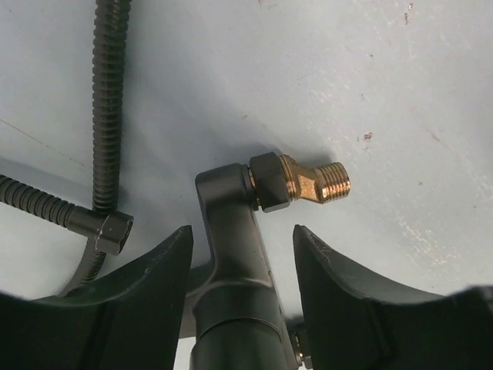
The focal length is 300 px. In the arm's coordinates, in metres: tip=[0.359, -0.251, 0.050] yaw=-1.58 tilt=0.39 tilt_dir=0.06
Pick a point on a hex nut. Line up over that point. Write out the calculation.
Hex nut: pixel (266, 167)
Spot straight below the gripper: (246, 213)
Error right in the image ≈ 0.011 m
Error up in the image ≈ 0.023 m
Image right, in the arm's axes = (cos(yaw), sin(yaw)) = (cos(-1.58), sin(-1.58)) = (-0.009, -1.000)
Image up, in the arm's axes = (-sin(yaw), cos(yaw)) = (1.000, -0.009)
Move = error right × image right + error up × image up = 0.011 × (-0.009, -1.000) + 0.023 × (1.000, -0.009) = (0.023, -0.011) m
New position = tip + move = (0.359, -0.251) + (0.023, -0.011) = (0.382, -0.262) m
Length of the move = √(0.023² + (-0.011)²) = 0.025 m
Lined up before moving (within 0.02 m)? 0.025 ≥ 0.02, so no
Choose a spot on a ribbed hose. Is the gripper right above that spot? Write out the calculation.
Ribbed hose: pixel (18, 194)
Spot straight below the gripper: (246, 213)
Error right in the image ≈ -0.124 m
Error up in the image ≈ 0.007 m
Image right, in the arm's axes = (cos(yaw), sin(yaw)) = (cos(-1.58), sin(-1.58)) = (-0.009, -1.000)
Image up, in the arm's axes = (-sin(yaw), cos(yaw)) = (1.000, -0.009)
Move = error right × image right + error up × image up = -0.124 × (-0.009, -1.000) + 0.007 × (1.000, -0.009) = (0.008, 0.124) m
New position = tip + move = (0.359, -0.251) + (0.008, 0.124) = (0.367, -0.127) m
Length of the move = √(0.008² + 0.124²) = 0.124 m
Lined up (within 0.02 m)? 0.124 ≥ 0.02, so no
